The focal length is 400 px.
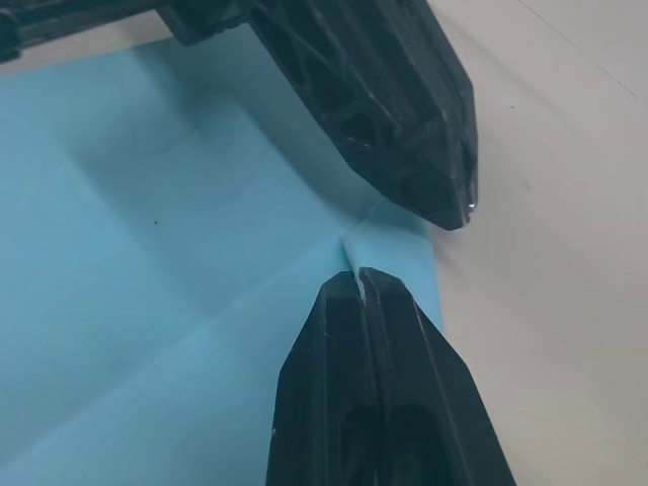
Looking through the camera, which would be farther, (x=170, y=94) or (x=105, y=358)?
(x=170, y=94)

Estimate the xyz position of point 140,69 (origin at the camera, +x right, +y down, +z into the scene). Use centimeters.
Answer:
(-5.6, -5.3, 12.0)

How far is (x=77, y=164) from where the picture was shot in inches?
4.16

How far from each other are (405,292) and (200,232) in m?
0.055

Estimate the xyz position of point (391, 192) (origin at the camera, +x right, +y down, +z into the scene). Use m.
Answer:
(0.016, -0.012, 0.097)

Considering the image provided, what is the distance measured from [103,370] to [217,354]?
0.079ft

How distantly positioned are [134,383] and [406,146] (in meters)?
0.078

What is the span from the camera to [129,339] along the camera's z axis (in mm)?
87

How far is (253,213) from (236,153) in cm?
2.0

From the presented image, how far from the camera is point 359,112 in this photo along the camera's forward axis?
0.277 feet

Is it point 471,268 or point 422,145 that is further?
point 471,268

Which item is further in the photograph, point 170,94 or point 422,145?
point 170,94

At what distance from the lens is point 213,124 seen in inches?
4.59

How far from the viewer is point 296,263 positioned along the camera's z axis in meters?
0.104

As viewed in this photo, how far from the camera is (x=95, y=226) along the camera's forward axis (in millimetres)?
98

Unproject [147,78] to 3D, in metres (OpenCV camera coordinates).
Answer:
(-0.054, -0.049, 0.119)

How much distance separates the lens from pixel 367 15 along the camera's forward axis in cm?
7.4

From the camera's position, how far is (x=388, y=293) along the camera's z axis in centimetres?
7.6

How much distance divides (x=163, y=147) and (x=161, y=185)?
0.042 ft

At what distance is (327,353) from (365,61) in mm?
56

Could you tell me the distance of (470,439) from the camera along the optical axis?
56 mm
